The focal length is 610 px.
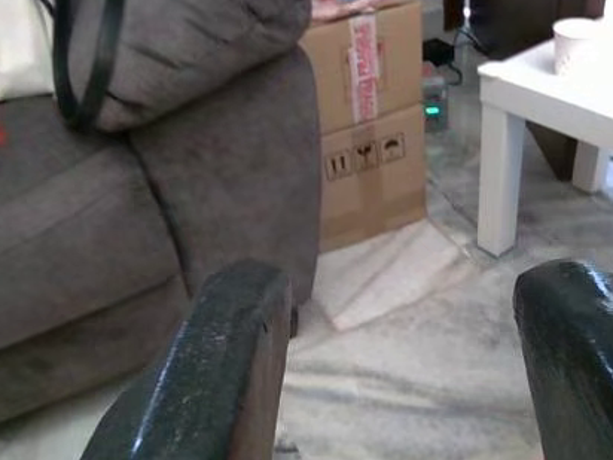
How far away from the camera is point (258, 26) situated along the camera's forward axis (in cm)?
65.1

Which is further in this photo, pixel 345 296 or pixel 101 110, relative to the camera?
pixel 345 296

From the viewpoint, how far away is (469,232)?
111.3cm

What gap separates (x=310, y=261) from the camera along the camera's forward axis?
0.872 meters

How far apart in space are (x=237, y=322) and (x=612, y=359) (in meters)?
0.044

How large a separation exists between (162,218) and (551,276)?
69.3 cm

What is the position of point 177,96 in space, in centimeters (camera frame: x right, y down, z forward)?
(-13.5, -14.0, 65.5)

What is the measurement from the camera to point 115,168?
695 millimetres

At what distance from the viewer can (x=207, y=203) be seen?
2.503 feet

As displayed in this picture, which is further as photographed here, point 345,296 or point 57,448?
point 345,296

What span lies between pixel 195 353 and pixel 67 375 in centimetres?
83.1

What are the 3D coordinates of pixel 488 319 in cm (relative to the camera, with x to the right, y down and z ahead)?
(29.1, 14.3, 94.3)

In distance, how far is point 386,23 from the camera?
0.953 meters

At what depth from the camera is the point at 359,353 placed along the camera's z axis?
92.8cm

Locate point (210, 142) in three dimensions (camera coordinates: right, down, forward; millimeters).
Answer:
(-112, -102, 723)

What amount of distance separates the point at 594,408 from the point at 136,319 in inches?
31.38

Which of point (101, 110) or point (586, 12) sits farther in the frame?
point (586, 12)

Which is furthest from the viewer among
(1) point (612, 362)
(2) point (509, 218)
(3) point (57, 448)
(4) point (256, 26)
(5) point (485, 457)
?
(2) point (509, 218)

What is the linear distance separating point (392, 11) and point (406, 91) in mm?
136

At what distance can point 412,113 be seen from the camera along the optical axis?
1.046m

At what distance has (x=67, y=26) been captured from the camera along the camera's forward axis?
72.1 centimetres

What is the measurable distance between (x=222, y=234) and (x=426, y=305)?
0.381 metres

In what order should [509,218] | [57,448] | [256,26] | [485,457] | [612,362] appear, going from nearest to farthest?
[612,362] → [256,26] → [485,457] → [57,448] → [509,218]
